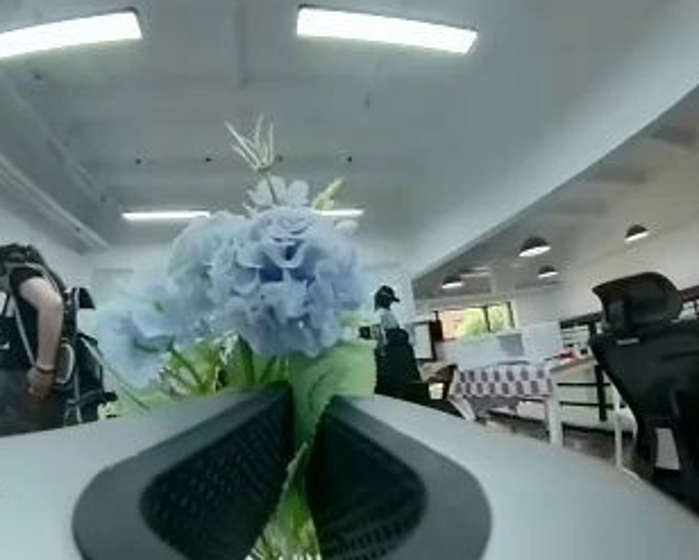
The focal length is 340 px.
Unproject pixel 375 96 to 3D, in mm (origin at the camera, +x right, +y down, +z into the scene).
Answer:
(351, -2089, 3584)

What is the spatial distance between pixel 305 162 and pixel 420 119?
181.5 cm

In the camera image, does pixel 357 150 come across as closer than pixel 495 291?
Yes

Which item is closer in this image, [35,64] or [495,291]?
[35,64]

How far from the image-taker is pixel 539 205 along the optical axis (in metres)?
3.398

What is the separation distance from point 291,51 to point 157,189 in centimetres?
353.1

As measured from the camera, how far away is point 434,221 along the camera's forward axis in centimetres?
528.9

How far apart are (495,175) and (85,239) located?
5.964 meters

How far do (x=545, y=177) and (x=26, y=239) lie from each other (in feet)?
20.153

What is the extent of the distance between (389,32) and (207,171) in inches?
151.61

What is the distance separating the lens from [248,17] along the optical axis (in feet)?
7.504

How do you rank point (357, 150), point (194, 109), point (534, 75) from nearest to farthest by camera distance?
point (534, 75)
point (194, 109)
point (357, 150)

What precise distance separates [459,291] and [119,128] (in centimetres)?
602.7

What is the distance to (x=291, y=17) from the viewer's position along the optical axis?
237.4 centimetres

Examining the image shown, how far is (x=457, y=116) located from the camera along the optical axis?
4.103 m

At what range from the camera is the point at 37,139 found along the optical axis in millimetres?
2976

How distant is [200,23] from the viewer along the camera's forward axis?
225.0 centimetres

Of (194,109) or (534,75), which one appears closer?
(534,75)

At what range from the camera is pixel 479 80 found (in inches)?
134.18

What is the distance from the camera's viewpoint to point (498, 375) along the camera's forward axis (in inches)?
94.17

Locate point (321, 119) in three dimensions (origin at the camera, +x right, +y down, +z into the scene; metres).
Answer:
(-0.317, -1.974, 3.895)

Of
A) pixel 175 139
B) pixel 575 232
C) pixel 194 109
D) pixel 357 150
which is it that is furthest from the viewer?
pixel 575 232

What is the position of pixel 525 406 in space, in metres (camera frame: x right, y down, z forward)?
(1.981, 1.468, 3.755)
